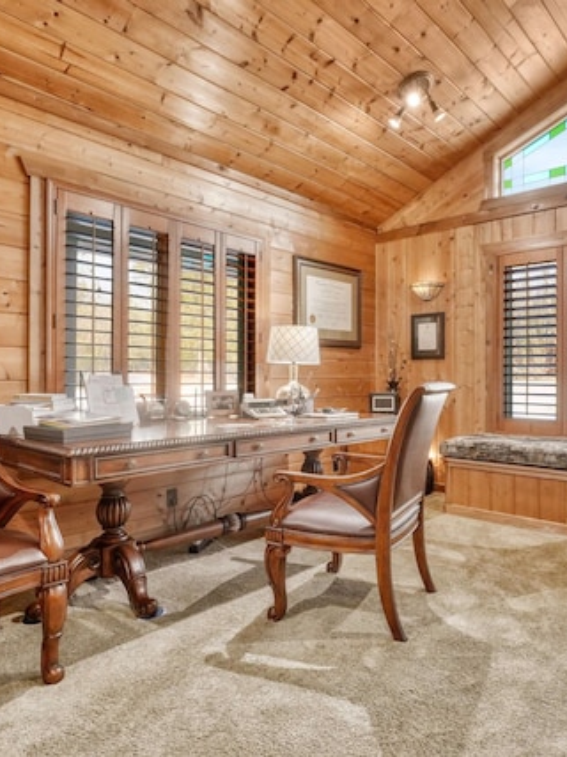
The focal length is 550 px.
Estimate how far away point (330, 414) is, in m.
3.36
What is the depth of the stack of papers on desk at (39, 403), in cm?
251.6
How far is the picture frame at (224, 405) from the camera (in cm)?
334.0
